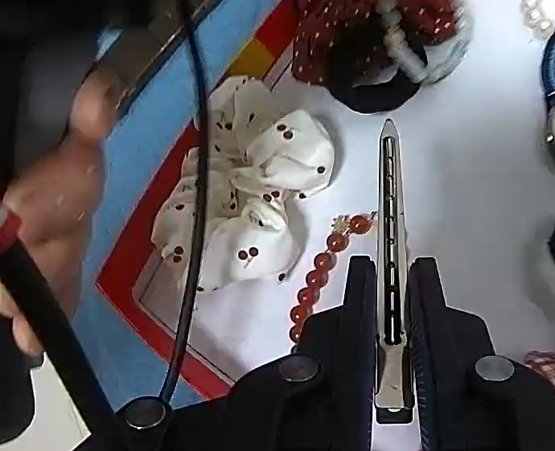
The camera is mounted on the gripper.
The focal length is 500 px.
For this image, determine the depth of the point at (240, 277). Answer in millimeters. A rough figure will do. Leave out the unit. 196
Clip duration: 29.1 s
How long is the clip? 29.1 seconds
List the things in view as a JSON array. ["white scrunchie with dots", "dark red scrunchie with dots", "silver hair clip", "red bead bracelet", "pale bead bracelet", "black hair tie", "black gripper", "black cable", "hand"]
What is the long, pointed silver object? It is a metal hair clip.
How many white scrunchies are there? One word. One
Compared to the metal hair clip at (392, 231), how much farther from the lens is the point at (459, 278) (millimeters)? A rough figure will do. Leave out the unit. 44
